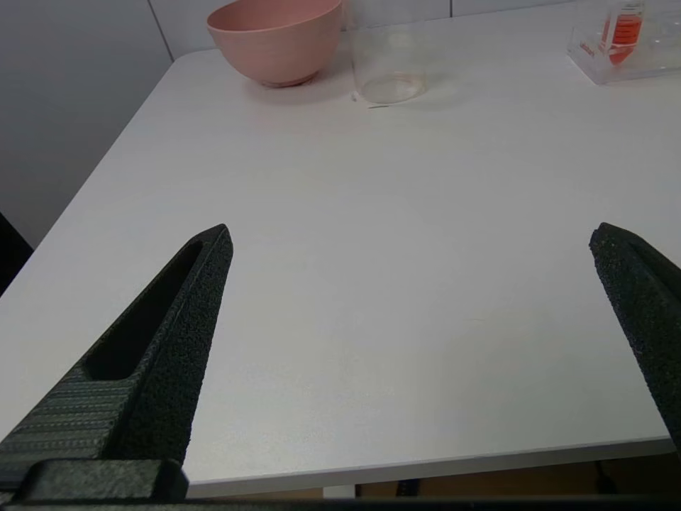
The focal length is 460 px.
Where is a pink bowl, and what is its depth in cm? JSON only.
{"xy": [274, 34], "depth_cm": 44.6}
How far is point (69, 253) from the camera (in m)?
0.349
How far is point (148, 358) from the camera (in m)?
0.077
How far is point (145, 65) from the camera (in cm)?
66.5
